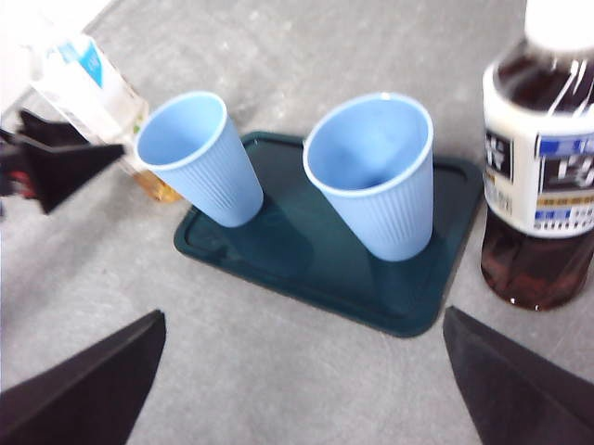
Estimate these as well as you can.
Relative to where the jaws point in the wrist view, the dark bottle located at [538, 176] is 2.7 cm up.
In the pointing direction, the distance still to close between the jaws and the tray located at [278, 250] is 24.0 cm.
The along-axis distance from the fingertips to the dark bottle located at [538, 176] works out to 6.3 cm.
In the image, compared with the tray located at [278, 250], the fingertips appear lower.
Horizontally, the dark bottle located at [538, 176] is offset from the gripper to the right.
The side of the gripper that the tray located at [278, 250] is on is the left.
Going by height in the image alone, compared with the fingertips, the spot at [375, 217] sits higher.
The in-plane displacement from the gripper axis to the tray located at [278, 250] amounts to 2.4 cm left and 9.0 cm down.
